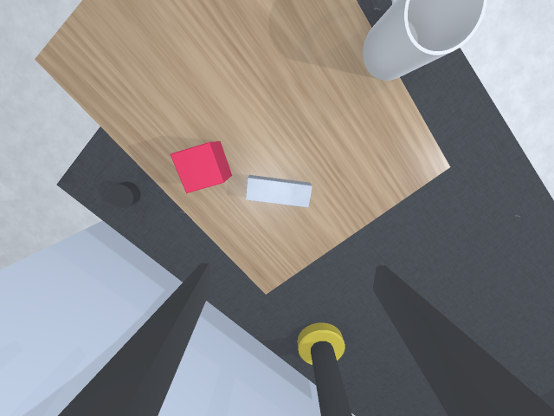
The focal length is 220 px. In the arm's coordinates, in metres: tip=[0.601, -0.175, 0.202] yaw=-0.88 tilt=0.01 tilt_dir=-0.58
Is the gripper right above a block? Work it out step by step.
Block: at (278, 191)
Where the gripper would land: (281, 190)
Offset right in the picture ≈ -0.005 m
Offset up in the picture ≈ -0.001 m
Picture right, in the arm's axes = (cos(yaw), sin(yaw)) = (cos(-0.88), sin(-0.88)) = (0.637, -0.771)
Picture up, in the arm's axes = (-sin(yaw), cos(yaw)) = (0.771, 0.637)
Move = offset right × picture right + offset up × picture up = -0.005 × (0.637, -0.771) + (-0.001) × (0.771, 0.637) = (-0.004, 0.003) m
New position = tip + move = (0.601, -0.175) + (-0.004, 0.003) = (0.597, -0.172) m
Distance to move = √((-0.004)² + 0.003²) = 0.005 m
Lined up (within 0.02 m)? 0.005 < 0.02, so yes
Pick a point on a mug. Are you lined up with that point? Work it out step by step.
Mug: at (428, 29)
Where the gripper would land: (281, 190)
Offset right in the picture ≈ 0.173 m
Offset up in the picture ≈ 0.200 m
Picture right, in the arm's axes = (cos(yaw), sin(yaw)) = (cos(-0.88), sin(-0.88)) = (0.637, -0.771)
Picture up, in the arm's axes = (-sin(yaw), cos(yaw)) = (0.771, 0.637)
Move = offset right × picture right + offset up × picture up = 0.173 × (0.637, -0.771) + 0.200 × (0.771, 0.637) = (0.264, -0.006) m
New position = tip + move = (0.601, -0.175) + (0.264, -0.006) = (0.865, -0.181) m
Distance to move = √(0.264² + (-0.006)²) = 0.264 m
Lined up (within 0.02 m)? 0.264 ≥ 0.02, so no
